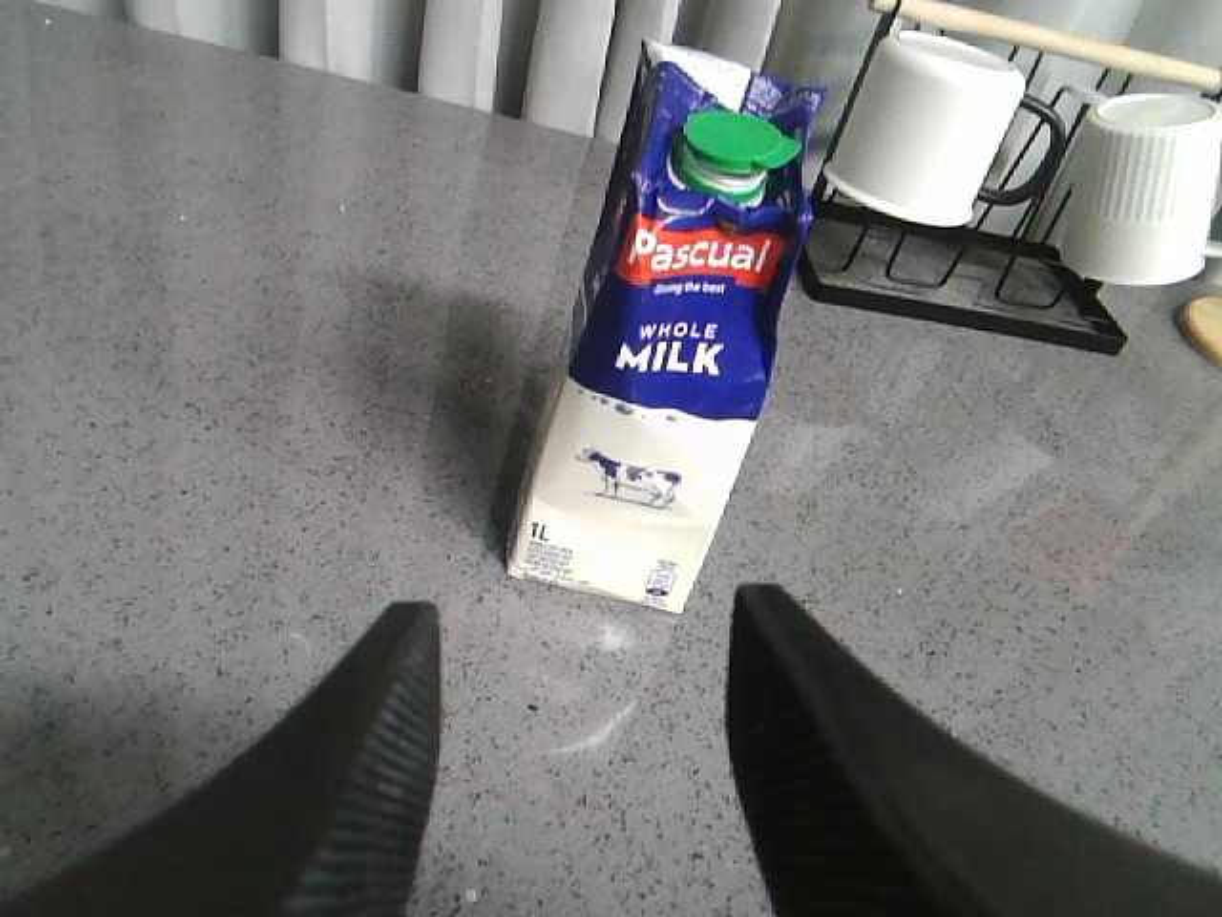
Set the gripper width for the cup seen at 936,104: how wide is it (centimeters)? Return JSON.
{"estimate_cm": 12.9}
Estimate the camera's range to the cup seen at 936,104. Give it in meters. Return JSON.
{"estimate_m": 0.531}
